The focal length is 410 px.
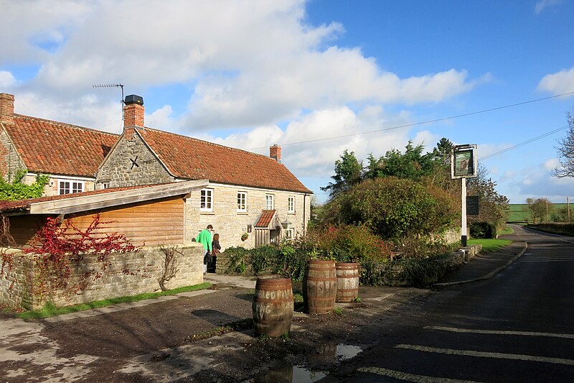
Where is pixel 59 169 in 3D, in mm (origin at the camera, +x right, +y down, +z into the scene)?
(-11531, -1126, 20859)

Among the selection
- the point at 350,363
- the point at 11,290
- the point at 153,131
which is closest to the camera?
the point at 350,363

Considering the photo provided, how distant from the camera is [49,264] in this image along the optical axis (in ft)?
32.3

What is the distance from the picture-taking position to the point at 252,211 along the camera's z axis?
85.9ft

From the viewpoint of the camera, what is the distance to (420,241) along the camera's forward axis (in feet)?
57.9

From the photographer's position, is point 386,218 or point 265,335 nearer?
point 265,335

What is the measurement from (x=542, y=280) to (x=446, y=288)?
430 centimetres

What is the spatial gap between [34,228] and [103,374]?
672 cm

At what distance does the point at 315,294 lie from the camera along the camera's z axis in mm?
9438

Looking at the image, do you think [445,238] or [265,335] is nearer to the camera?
[265,335]

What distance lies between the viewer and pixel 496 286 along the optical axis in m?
14.1

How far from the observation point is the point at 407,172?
35.6m

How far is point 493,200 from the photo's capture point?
45406 mm

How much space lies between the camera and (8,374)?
5879 millimetres

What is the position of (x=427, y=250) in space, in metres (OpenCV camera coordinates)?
(5.71, 2.40, 16.78)

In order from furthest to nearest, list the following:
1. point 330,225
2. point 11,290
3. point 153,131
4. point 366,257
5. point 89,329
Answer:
point 153,131 → point 330,225 → point 366,257 → point 11,290 → point 89,329

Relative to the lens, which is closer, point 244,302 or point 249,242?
point 244,302

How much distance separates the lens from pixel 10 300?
10.4m

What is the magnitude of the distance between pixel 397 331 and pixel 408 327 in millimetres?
481

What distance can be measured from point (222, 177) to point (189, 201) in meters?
3.48

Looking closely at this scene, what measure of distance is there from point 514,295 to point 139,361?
1077 centimetres

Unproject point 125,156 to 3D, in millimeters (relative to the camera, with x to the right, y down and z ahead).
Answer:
(-8852, -1924, 22547)

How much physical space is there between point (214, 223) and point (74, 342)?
15.6m
